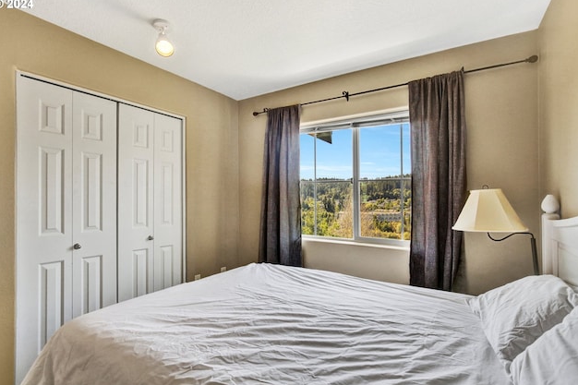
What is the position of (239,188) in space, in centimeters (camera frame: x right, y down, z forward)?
(-64, -5, 366)

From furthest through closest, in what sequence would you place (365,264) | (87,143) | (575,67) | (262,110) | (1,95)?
(262,110) → (365,264) → (87,143) → (1,95) → (575,67)

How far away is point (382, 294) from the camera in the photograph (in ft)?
5.91

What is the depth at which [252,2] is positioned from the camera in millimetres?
1828

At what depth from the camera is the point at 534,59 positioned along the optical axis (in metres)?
2.10

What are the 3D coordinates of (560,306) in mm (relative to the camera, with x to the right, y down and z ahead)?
(1057, 445, 1101)

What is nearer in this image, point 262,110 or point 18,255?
point 18,255

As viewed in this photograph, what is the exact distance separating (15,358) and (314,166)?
2.87m

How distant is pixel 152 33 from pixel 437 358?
2.71m

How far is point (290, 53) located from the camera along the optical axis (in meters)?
2.48

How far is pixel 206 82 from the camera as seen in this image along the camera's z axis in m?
3.12

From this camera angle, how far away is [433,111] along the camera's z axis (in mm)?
2392

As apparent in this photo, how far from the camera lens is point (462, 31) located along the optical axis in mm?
2158

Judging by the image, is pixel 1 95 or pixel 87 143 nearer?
pixel 1 95

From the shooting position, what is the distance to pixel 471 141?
230 cm

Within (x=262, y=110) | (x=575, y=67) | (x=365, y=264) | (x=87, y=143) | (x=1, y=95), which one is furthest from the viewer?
(x=262, y=110)

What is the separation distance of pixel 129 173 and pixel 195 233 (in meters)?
0.95

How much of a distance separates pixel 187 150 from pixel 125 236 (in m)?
1.08

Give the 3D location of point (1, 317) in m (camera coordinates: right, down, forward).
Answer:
(-1.84, 0.80, 1.79)

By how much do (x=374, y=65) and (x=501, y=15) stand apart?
0.99 meters

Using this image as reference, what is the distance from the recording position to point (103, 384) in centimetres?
107

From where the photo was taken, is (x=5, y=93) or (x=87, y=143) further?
(x=87, y=143)

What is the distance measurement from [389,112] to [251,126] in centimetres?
168
